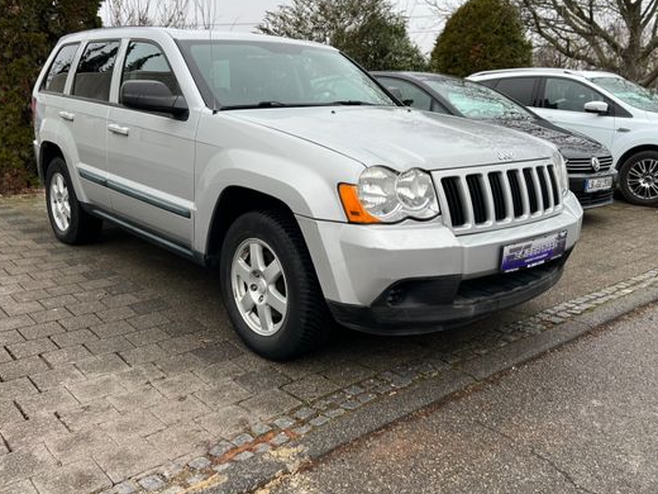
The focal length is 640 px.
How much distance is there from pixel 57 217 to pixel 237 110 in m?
3.10

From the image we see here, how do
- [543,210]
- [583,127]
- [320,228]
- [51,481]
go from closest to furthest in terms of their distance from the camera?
[51,481]
[320,228]
[543,210]
[583,127]

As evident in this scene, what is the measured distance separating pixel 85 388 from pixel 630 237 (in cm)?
553

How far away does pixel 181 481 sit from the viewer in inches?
95.4

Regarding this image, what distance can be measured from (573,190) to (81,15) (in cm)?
677

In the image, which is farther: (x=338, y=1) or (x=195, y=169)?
(x=338, y=1)

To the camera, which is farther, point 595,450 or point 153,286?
point 153,286

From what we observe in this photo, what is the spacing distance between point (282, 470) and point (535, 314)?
236cm

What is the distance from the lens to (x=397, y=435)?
2.82m

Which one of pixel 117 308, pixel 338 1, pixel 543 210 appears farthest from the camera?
pixel 338 1

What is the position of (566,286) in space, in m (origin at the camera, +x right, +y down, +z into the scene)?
(1.78, 0.30, 4.84)

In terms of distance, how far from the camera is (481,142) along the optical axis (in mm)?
3419

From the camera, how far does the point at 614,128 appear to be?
818cm

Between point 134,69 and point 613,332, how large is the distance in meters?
3.62

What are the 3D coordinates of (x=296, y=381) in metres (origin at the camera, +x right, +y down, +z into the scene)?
(-0.16, 0.68, 3.23)

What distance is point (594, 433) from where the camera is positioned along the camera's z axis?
2870 mm

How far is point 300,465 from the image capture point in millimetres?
2567

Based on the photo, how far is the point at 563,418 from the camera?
2987 mm

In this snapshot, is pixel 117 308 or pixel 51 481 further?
pixel 117 308

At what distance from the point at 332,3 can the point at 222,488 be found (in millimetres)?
12164

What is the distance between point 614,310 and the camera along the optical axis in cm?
435

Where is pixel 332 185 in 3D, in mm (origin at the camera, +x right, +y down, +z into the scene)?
(14, -281, 2903)

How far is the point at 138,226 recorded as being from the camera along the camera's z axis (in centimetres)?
443
